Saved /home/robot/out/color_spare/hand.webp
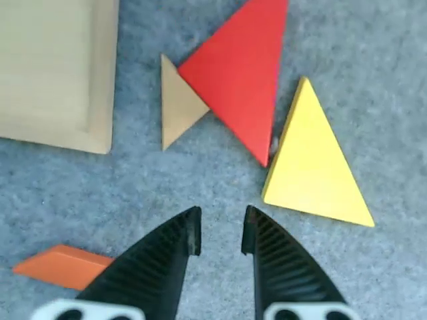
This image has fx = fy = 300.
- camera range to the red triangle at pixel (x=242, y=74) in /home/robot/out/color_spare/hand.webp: 14.7 centimeters.
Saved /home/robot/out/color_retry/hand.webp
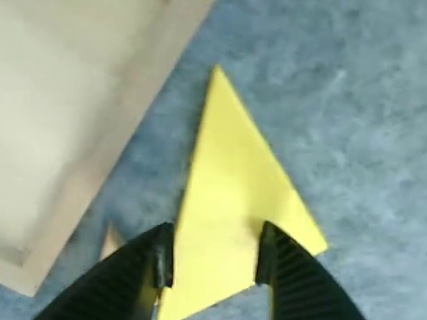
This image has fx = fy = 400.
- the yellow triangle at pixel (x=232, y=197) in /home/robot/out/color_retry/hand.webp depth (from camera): 12.6 centimeters.
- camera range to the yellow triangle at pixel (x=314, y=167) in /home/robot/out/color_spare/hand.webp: 16.3 centimeters.
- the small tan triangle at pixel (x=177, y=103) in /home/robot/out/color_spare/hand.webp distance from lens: 15.2 centimeters.
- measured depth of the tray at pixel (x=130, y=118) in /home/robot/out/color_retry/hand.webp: 11.3 centimeters.
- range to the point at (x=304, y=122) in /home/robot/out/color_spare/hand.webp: 15.5 centimeters.
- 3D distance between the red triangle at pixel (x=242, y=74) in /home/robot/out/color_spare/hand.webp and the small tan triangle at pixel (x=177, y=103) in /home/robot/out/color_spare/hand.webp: 3.6 centimeters.
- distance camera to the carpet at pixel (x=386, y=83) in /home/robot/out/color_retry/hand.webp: 11.7 centimeters.
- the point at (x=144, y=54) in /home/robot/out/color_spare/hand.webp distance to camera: 15.2 centimeters.
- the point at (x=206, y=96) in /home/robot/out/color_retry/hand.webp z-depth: 11.8 centimeters.
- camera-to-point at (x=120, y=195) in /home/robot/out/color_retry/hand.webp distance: 13.1 centimeters.
